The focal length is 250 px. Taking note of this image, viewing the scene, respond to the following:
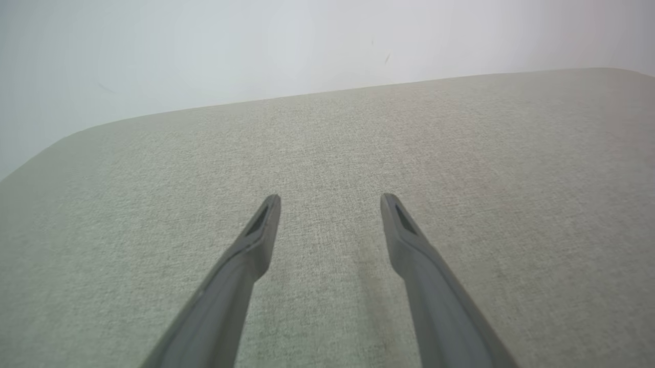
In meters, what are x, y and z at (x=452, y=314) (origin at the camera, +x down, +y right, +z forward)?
(0.031, 0.032, 0.062)

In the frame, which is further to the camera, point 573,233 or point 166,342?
point 573,233

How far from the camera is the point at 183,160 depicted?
0.242 meters

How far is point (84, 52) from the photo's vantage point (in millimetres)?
444

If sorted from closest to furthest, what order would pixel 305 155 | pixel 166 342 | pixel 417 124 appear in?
pixel 166 342 → pixel 305 155 → pixel 417 124

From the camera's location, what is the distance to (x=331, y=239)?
164mm

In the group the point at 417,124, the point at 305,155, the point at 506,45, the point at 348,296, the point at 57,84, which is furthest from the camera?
the point at 506,45

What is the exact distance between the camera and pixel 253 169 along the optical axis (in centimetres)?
22.1

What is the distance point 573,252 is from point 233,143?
0.950 ft

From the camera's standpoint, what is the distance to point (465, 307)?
0.062m

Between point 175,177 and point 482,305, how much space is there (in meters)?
0.251

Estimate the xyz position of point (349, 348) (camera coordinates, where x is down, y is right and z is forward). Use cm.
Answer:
(7.7, 1.0, 12.3)

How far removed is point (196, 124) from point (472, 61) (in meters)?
0.601

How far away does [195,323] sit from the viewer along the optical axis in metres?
0.058

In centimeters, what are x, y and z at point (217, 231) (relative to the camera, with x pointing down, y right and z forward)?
(2.6, -7.8, 17.3)

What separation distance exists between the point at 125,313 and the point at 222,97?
1.655 ft

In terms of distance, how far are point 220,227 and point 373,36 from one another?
51.3 centimetres

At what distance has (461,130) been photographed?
24.5 centimetres

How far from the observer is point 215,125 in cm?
29.8

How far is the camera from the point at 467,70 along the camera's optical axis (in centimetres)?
57.3

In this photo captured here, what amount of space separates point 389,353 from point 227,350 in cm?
8.8

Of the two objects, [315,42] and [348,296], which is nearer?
[348,296]

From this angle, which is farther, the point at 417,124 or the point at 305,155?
the point at 417,124
